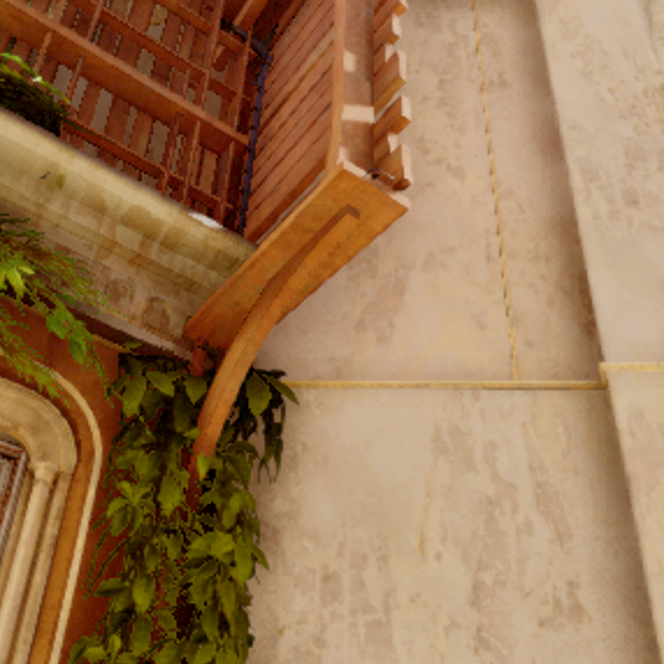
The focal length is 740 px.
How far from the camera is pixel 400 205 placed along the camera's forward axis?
3.46 m

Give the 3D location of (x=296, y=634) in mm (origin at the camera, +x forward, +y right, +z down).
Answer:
(3321, -168, 1409)

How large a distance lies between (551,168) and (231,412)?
8.81 feet

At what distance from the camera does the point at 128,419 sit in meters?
3.82

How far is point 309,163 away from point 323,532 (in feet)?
6.73

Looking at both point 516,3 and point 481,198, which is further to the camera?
point 516,3

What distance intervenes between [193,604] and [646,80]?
4457mm

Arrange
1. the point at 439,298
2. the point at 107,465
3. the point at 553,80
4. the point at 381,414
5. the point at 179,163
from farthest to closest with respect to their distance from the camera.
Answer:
the point at 553,80 > the point at 179,163 > the point at 439,298 > the point at 381,414 > the point at 107,465

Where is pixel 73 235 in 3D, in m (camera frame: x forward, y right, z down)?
(3.90, -1.39, -0.51)

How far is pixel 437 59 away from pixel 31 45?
119 inches

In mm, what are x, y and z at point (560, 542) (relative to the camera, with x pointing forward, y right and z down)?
(3628, 1044, 1003)

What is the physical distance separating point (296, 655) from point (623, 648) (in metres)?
1.40

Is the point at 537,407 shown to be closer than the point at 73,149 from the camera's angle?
No

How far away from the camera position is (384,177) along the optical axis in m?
3.57

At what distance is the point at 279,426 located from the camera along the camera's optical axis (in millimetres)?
3989

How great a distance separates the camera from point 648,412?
3.90 meters

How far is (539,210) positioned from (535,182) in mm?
254

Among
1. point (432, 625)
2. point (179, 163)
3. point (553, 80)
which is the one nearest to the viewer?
point (432, 625)

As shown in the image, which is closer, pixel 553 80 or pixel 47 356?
pixel 47 356

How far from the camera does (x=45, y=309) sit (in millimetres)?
3603

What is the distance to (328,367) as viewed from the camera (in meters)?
4.32

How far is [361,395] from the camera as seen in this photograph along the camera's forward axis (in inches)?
164

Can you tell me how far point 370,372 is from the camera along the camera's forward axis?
4.30 metres
